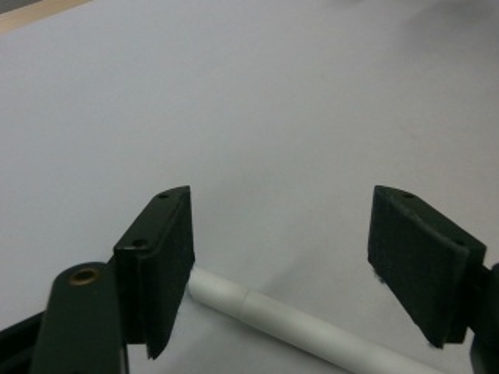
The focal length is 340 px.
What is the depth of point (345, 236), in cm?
16.4
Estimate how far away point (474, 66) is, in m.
0.247
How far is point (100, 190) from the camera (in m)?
0.185
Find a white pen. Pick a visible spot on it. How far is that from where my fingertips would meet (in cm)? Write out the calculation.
Where the fingertips would meet: at (282, 209), depth ≈ 11.4 cm
White pen: at (298, 323), depth ≈ 12.8 cm
Forward = object depth − fingertip depth = 12.8 − 11.4 = 1.4 cm
Right of the fingertips ≈ 0.7 cm
Down from the fingertips ≈ 4.4 cm
Total distance = √(forward² + right² + down²) = √(1.4² + 0.7² + 4.4²) = 4.7 cm
